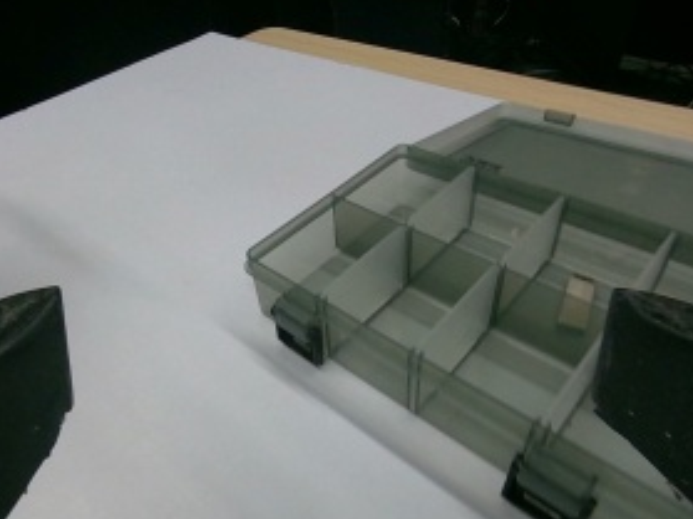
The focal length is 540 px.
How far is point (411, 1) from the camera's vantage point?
148.0 cm

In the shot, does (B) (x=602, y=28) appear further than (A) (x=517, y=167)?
Yes

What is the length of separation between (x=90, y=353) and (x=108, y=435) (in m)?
0.05

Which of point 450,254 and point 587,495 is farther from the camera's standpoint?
point 450,254

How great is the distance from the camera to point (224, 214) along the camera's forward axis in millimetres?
350

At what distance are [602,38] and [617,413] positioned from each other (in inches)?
75.86

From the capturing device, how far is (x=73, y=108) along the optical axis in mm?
491

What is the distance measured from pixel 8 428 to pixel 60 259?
0.29 meters

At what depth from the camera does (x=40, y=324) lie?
0.07 meters

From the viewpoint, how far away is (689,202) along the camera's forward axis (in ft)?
1.07

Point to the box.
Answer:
(453,309)

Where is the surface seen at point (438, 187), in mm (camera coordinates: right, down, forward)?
(53, -43, 330)

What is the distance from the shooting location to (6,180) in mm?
397

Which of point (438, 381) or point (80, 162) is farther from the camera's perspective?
point (80, 162)

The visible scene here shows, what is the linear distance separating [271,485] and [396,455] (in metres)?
0.05

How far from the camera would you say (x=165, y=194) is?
1.220 feet

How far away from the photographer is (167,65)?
557mm

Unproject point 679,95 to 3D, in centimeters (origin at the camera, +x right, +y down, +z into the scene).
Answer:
(93.3, -46.3, 165.3)
